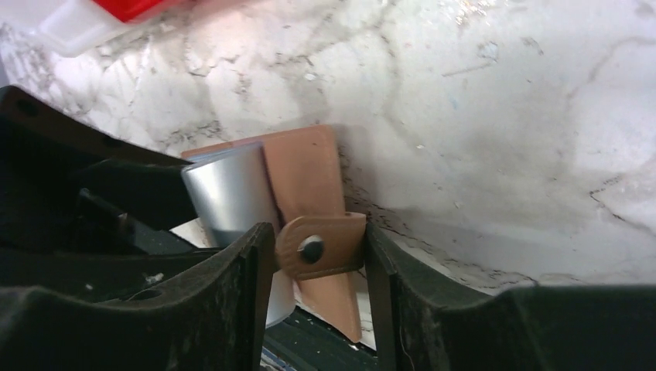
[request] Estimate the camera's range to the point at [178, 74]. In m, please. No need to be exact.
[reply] 0.24 meters.
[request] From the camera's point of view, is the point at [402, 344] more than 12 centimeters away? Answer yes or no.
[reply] No.
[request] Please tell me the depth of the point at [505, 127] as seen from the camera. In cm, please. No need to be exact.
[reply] 12 centimeters.
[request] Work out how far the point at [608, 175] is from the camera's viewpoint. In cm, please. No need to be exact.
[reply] 11 centimeters.
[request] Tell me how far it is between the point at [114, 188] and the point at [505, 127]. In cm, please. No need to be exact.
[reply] 18 centimeters.
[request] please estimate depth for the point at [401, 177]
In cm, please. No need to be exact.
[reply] 15 centimeters.
